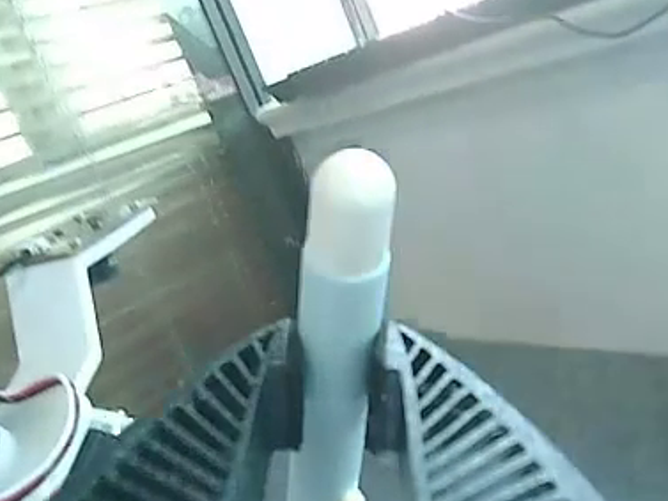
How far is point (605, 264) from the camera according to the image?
593 mm

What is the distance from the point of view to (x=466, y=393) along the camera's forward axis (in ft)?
0.359

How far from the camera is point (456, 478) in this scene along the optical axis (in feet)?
0.310

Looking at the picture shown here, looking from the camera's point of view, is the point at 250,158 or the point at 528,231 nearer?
the point at 528,231

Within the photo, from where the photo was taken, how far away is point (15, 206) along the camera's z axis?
2.290ft

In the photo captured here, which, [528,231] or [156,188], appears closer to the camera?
[528,231]

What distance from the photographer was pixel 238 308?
792mm

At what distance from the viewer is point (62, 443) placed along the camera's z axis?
219mm

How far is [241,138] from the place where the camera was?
79.1 centimetres

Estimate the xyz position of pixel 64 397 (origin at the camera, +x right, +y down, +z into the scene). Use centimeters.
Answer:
(-7.3, 4.0, 22.7)

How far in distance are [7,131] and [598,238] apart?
496 mm

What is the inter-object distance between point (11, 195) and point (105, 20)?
7.24 inches

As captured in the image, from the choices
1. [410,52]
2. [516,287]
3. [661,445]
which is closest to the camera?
[661,445]

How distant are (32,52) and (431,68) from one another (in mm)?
363

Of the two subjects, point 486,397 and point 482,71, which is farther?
point 482,71

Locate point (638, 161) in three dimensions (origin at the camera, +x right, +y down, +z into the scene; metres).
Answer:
(0.207, -0.060, 0.529)

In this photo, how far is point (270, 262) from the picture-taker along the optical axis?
819 millimetres

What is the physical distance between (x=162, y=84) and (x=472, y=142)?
12.71 inches

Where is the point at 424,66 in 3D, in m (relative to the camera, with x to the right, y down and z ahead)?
(0.066, -0.135, 0.576)

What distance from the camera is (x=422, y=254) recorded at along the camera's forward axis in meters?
0.736

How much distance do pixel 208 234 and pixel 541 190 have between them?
0.333 metres

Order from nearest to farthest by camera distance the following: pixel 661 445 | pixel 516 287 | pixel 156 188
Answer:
pixel 661 445, pixel 516 287, pixel 156 188

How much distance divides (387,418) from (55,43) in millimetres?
689
